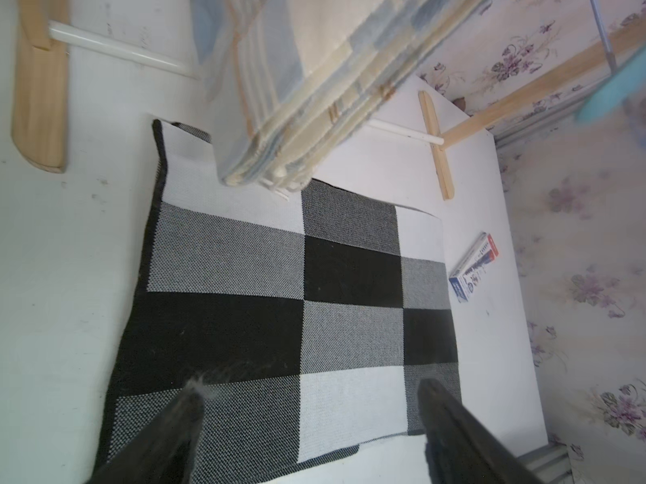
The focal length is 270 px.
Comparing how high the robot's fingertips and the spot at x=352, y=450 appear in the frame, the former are higher.
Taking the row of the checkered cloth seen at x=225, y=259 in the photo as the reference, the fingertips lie below it.
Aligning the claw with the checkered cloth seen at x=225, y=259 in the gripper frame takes 8.8 cm left and 5.1 cm down.
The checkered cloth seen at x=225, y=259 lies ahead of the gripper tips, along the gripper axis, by 17.1 cm.
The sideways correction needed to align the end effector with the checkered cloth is 8.8 cm left.
